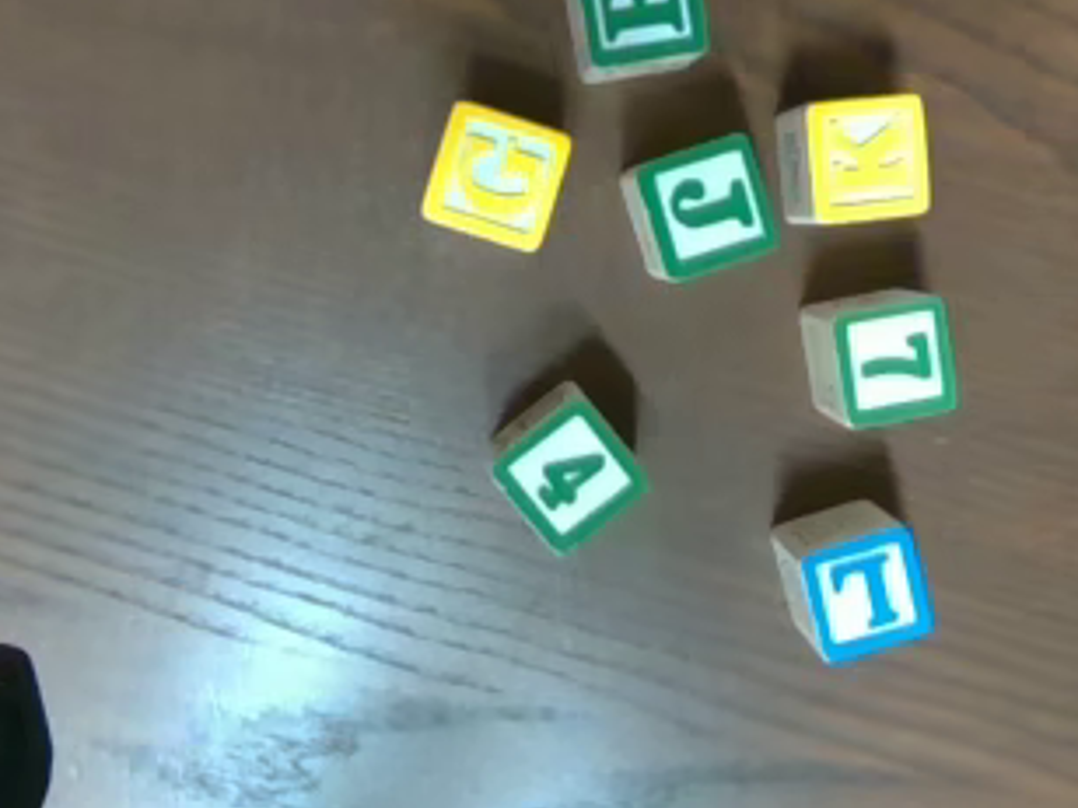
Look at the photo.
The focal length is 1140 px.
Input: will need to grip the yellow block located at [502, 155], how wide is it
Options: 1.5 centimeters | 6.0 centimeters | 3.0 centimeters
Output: 3.0 centimeters
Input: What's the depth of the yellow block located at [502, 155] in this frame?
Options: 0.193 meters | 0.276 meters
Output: 0.276 meters
